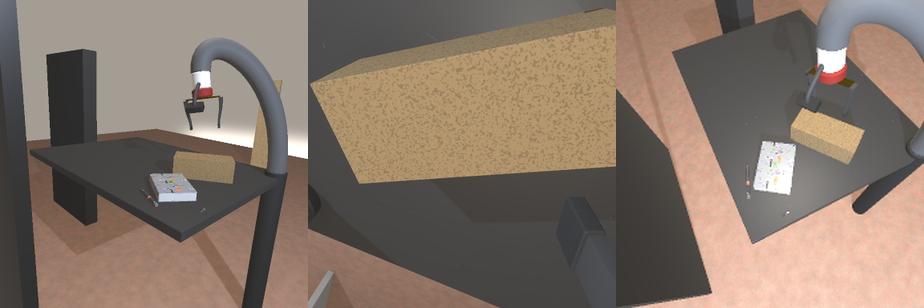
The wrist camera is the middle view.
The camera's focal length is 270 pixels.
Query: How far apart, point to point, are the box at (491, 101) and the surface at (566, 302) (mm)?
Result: Best guess: 402 millimeters.
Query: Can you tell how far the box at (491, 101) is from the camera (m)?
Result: Roughly 0.189 meters.
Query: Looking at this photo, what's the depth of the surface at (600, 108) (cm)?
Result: I'd estimate 17.9 centimeters.
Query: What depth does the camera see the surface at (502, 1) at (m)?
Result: Roughly 0.228 meters from the viewpoint.
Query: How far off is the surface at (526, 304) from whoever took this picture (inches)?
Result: It's about 18.1 inches away.
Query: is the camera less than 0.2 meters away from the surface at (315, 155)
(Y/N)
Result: N
